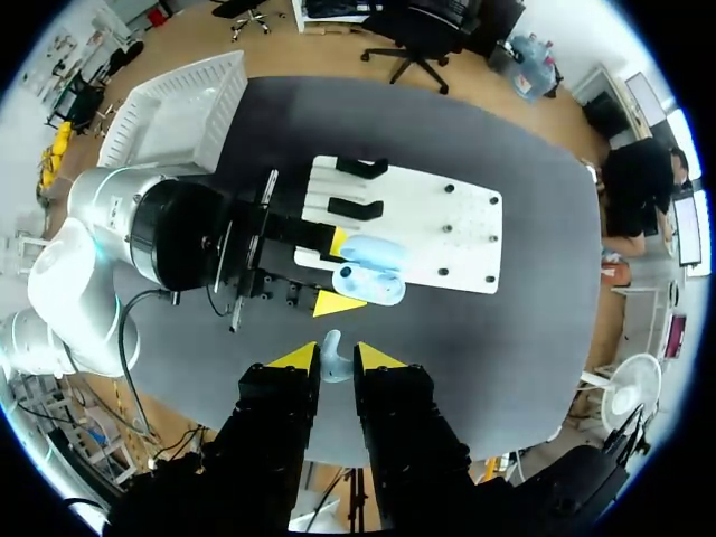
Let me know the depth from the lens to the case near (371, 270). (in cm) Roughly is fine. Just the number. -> 16
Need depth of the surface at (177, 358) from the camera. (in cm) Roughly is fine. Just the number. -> 31
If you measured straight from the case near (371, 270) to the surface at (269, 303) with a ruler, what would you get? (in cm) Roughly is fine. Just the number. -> 20
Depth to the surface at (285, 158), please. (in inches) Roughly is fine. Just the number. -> 13
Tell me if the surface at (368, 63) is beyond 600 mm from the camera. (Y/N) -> Y
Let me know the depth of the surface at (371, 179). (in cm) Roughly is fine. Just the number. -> 31
